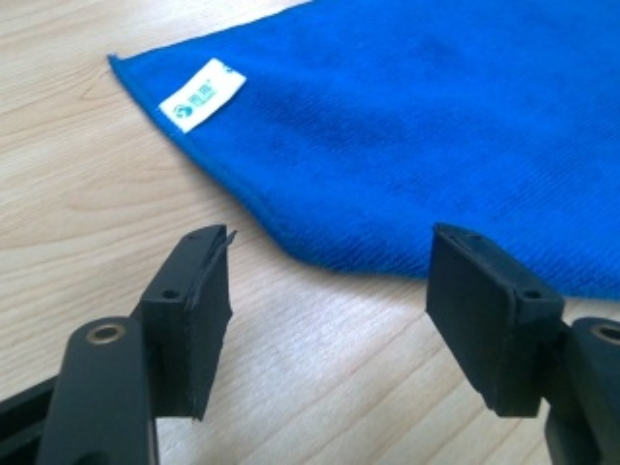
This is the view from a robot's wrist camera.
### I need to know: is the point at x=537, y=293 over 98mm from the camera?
No.

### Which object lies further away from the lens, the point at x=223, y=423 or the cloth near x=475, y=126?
The cloth near x=475, y=126.

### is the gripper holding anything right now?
no, nothing between the fingers

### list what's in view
blue cloth with white tag, wood-grain surface, black gripper fingers

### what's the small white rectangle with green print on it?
It's a label sewn near the corner of a cloth.

